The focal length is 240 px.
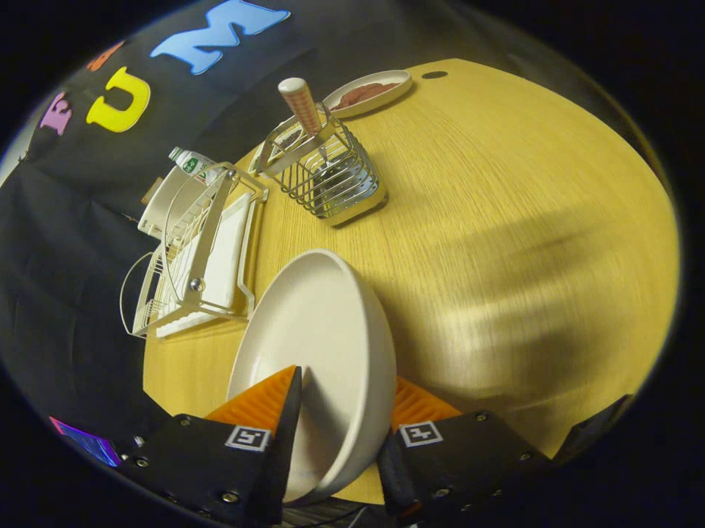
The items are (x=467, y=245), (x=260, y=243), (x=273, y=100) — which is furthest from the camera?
(x=273, y=100)

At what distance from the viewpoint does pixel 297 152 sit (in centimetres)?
15.2

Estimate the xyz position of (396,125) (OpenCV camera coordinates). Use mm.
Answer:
(62, -212, 265)

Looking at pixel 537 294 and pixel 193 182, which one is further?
pixel 193 182

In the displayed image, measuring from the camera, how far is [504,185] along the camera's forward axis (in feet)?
0.518

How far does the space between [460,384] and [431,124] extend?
0.998ft

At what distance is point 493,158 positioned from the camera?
6.80 inches

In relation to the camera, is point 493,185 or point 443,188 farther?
point 443,188

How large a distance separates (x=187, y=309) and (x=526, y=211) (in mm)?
313

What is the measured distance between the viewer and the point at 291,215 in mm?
296

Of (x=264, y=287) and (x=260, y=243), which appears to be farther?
(x=260, y=243)

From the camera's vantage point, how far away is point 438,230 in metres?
0.177

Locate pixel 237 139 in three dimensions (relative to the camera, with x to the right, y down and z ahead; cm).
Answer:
(-33.7, -44.3, 57.9)

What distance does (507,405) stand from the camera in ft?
0.311

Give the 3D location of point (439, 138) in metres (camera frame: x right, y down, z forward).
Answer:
(0.098, -0.157, 0.218)

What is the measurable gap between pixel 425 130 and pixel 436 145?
0.144ft

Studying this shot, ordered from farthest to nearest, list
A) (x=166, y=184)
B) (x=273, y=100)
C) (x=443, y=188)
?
(x=273, y=100) → (x=166, y=184) → (x=443, y=188)

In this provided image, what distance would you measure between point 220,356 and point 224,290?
0.104m

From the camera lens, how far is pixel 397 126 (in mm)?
262

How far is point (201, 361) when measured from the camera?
0.280 metres

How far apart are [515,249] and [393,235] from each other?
0.099m

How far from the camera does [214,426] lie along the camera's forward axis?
5.7cm

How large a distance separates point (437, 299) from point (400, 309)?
28 mm
